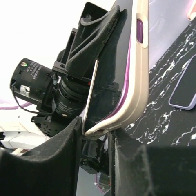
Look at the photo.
Need depth of the lilac-rimmed phone-like slab near (194,79) from the camera. Use centimeters. Tell me briefly. 41.9 centimeters or so.
What direction, left or right, puts the gripper in line with the lilac-rimmed phone-like slab near (194,79)? Tell me briefly. Should be right.
